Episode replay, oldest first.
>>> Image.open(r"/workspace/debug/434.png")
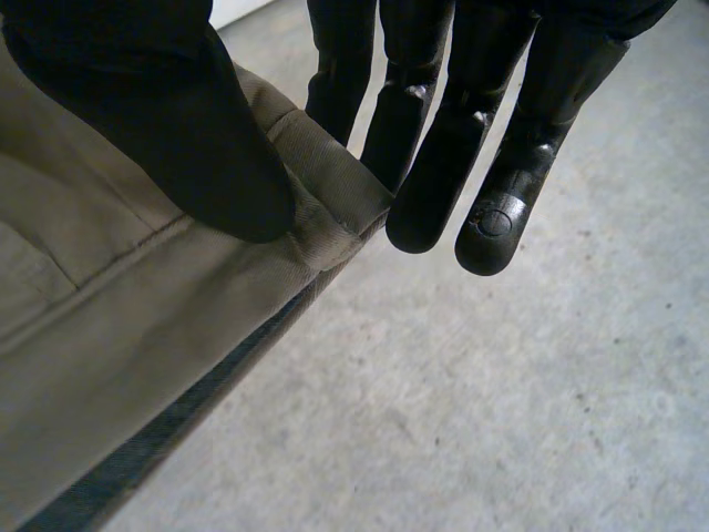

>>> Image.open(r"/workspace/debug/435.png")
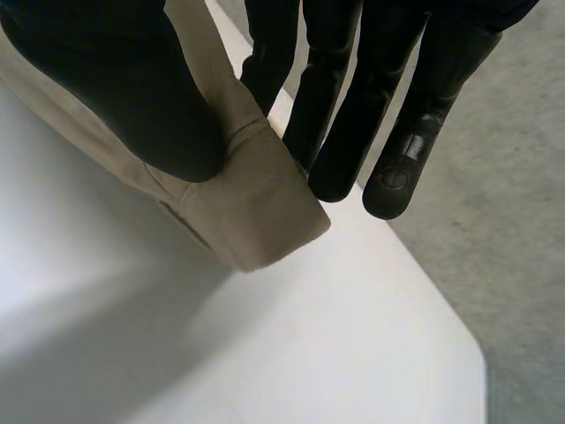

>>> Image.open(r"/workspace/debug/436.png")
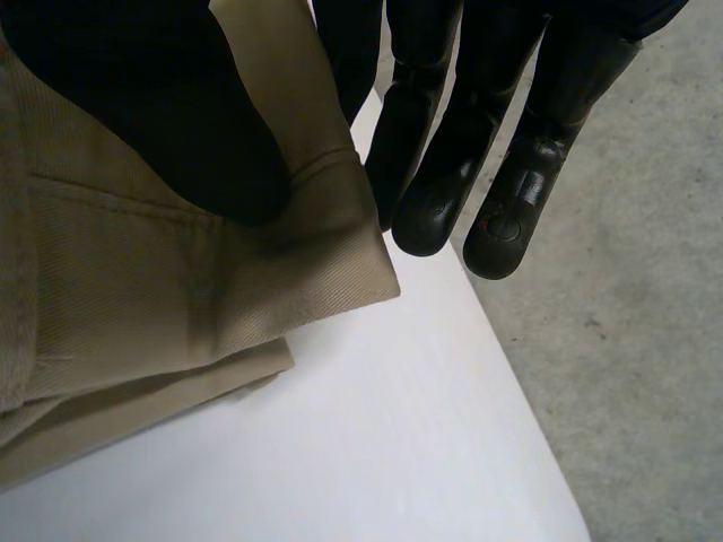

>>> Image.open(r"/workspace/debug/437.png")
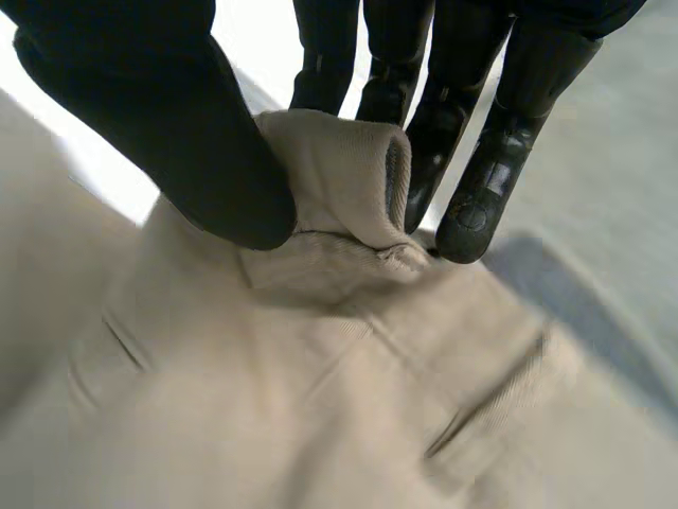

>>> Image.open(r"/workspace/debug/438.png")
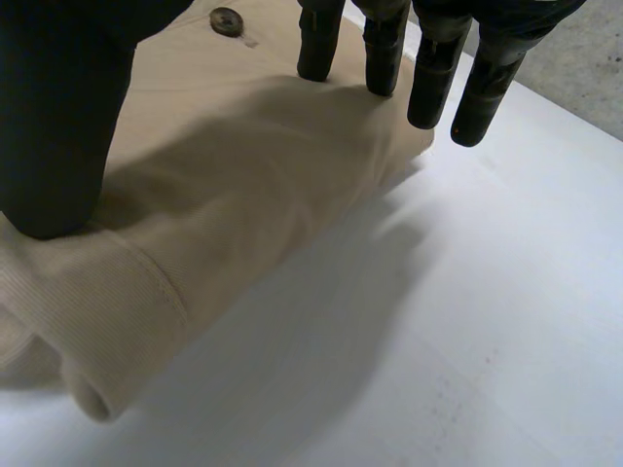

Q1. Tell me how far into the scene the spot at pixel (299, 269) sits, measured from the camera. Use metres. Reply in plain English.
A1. Its depth is about 0.286 metres.

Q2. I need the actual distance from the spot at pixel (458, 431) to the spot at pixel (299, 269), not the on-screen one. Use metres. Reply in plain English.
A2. Estimated: 0.151 metres.

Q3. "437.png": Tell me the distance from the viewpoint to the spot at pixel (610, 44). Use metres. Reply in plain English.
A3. Roughly 0.726 metres.

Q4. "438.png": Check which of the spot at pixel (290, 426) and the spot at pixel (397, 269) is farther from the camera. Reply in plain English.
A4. I'd go with the spot at pixel (397, 269).

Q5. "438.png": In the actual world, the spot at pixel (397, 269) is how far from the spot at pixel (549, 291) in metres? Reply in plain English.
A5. roughly 0.140 metres

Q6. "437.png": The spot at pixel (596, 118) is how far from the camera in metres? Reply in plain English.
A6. Its depth is about 0.690 metres.

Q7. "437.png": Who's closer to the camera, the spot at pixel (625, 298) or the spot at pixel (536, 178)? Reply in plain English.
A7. The spot at pixel (625, 298), by the look of it.

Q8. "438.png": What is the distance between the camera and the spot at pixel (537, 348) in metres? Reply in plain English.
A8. The camera is 0.293 metres from the spot at pixel (537, 348).

